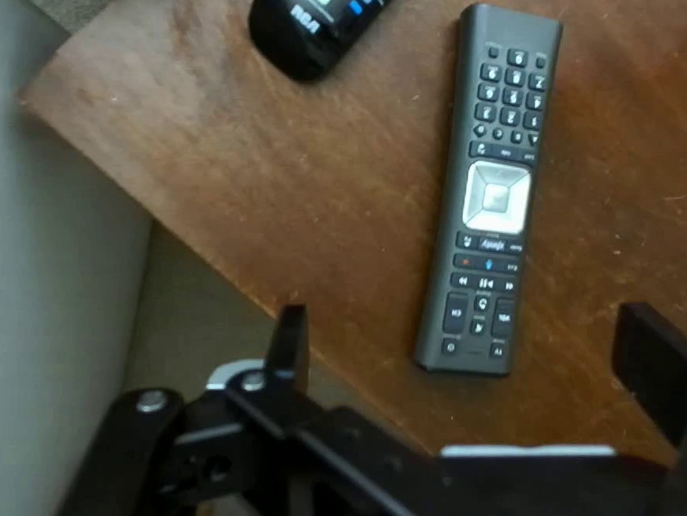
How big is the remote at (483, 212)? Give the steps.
Real span ≈ 17.8 cm
Edge pixels: (461, 371), (512, 11)
Span in the image = √((512 - 461)² + (371 - 11)²) = 364 px
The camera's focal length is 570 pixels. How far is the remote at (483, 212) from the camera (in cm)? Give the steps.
Distance = focal length × real span / span in the image = 570 × 17.8 / 364 = 27.9 cm
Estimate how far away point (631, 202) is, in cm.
32.9
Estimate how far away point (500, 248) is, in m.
0.281
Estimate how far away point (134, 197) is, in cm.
27.1
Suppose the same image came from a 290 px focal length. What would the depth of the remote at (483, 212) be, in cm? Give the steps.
Distance = focal length × real span / span in the image = 290 × 17.8 / 364 = 14.2 cm
